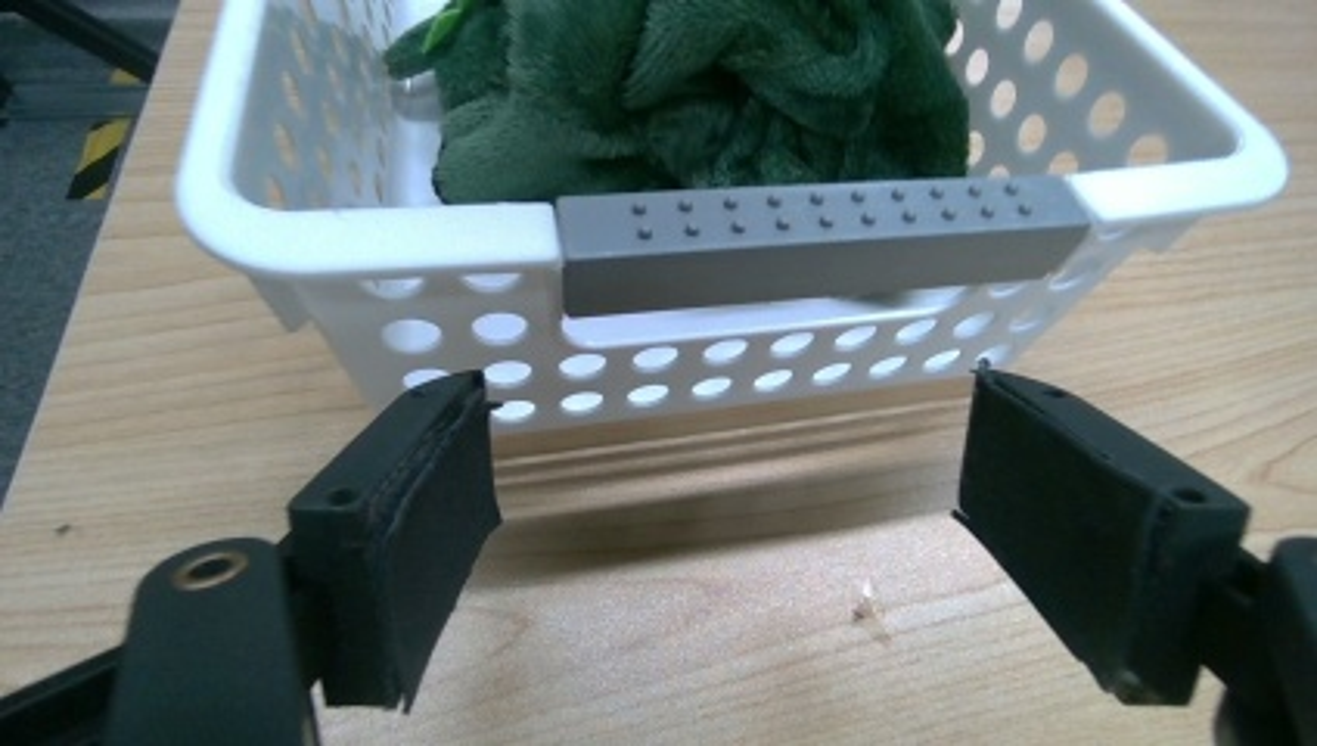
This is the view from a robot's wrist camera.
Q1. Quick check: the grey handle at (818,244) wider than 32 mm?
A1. No.

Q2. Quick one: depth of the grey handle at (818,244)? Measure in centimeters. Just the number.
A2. 9.3

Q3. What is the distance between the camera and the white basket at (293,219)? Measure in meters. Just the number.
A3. 0.087

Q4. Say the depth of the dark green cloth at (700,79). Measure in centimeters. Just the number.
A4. 15.8

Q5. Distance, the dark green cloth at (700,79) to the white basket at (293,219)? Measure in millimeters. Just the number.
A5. 103

